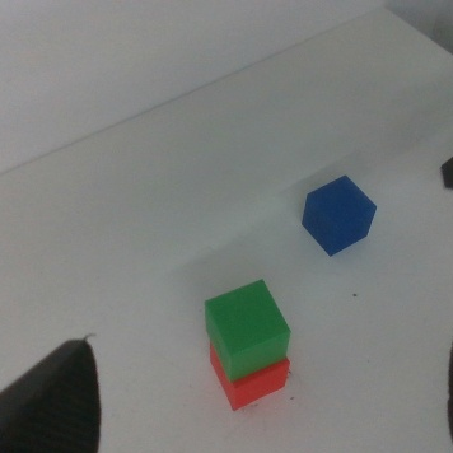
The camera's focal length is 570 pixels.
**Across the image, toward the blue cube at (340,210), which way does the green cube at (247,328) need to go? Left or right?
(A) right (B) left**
(A)

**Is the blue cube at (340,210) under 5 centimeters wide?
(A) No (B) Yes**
(A)

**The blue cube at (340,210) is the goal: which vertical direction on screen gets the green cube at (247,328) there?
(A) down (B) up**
(B)

